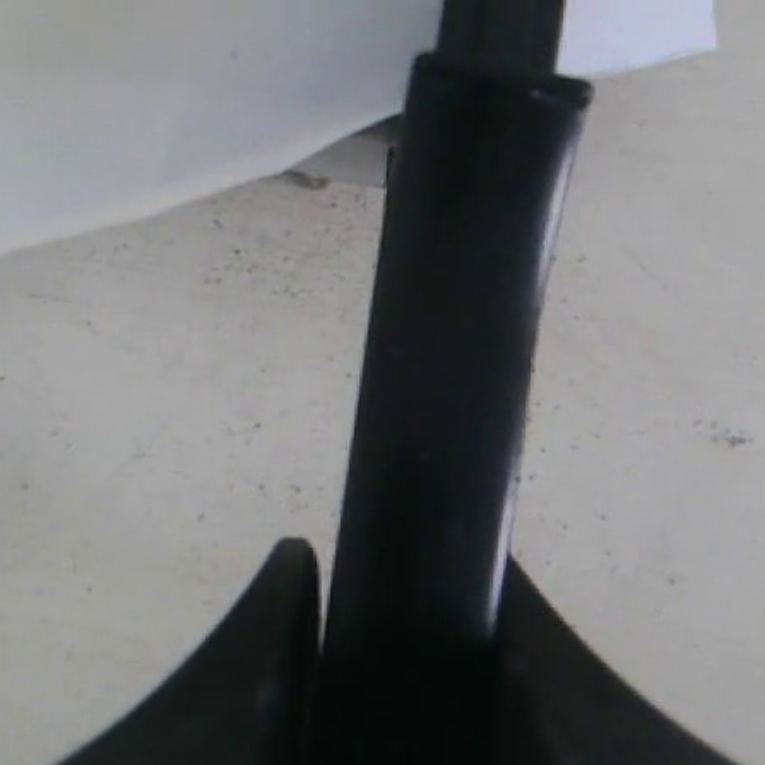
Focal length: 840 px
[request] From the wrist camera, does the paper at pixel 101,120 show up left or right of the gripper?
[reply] left
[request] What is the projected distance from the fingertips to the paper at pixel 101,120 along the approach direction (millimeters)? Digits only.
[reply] 26
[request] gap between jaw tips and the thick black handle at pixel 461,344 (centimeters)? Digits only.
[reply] 4.9
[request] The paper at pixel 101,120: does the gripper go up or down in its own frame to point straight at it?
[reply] up
